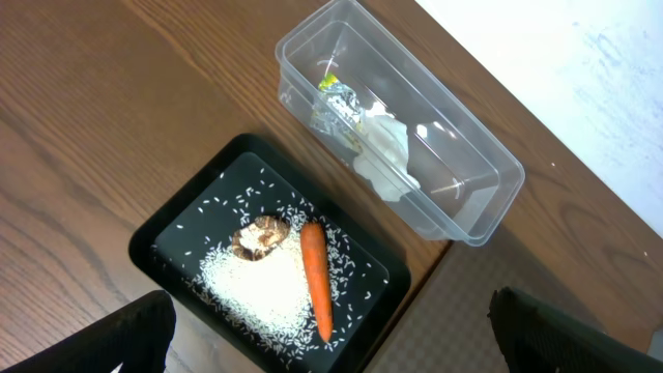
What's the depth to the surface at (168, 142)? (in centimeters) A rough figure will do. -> 40
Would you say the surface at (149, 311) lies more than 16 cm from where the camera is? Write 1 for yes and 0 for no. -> 0
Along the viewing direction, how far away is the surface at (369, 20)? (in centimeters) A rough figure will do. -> 41
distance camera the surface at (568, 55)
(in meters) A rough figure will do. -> 0.48
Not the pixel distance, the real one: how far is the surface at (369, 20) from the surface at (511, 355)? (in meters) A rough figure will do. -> 0.40
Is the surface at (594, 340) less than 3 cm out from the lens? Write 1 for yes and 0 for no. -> 0
